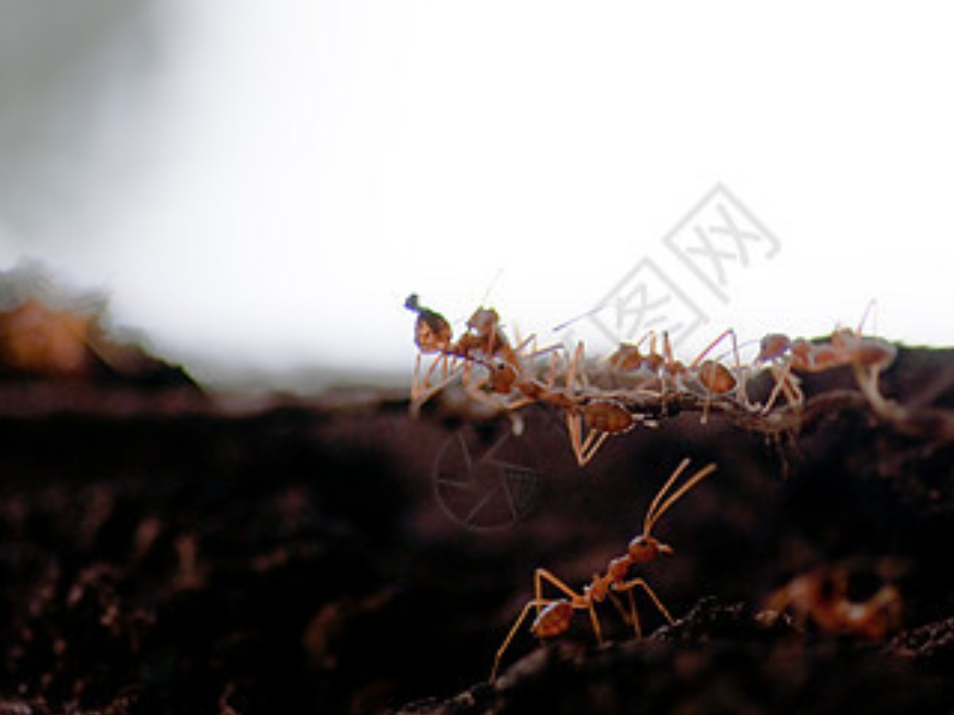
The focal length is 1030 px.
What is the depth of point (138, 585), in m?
0.046
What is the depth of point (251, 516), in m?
0.048
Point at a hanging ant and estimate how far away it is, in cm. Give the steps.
Position in the image: (603, 582)
Edge pixels: (493, 674), (714, 469)
Span in pixels = sqrt((714 - 493)^2 + (674 - 469)^2) = 301 px
True span ≈ 1.4 cm
Distance from the camera = focal length * true span / span in pixels = 1030 * 1.4 / 301 = 4.8 cm
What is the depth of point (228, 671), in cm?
4.5
